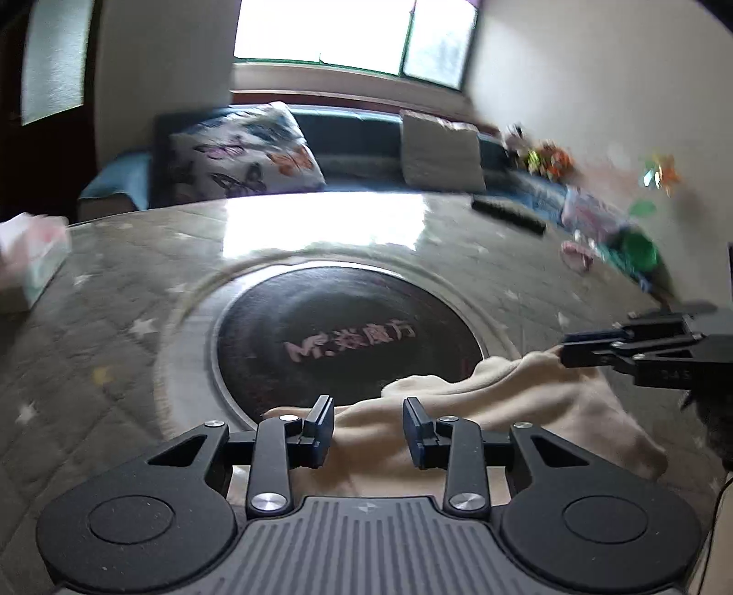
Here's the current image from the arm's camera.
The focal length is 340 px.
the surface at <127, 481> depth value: 2 inches
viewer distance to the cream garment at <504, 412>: 8 inches
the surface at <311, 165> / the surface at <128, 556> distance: 64 inches
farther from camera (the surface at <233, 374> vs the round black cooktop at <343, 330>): the round black cooktop at <343, 330>
